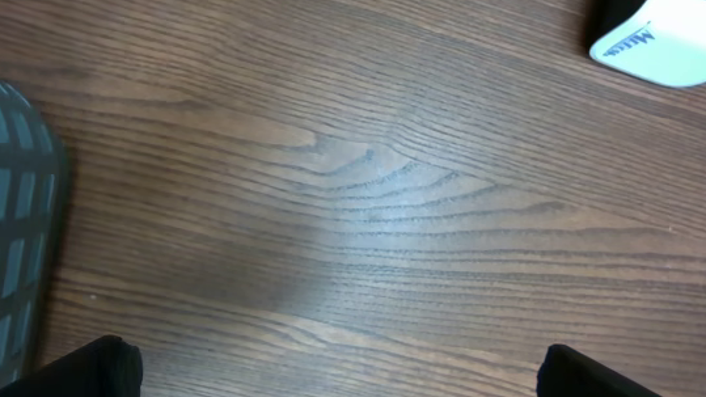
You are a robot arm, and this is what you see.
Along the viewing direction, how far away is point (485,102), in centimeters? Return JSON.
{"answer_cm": 30.3}

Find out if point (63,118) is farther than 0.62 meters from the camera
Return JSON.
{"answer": false}

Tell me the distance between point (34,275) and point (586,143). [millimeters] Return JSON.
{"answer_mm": 362}

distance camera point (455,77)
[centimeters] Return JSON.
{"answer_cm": 29.9}

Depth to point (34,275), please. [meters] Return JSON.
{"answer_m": 0.215}

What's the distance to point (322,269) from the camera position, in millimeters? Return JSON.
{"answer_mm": 285}

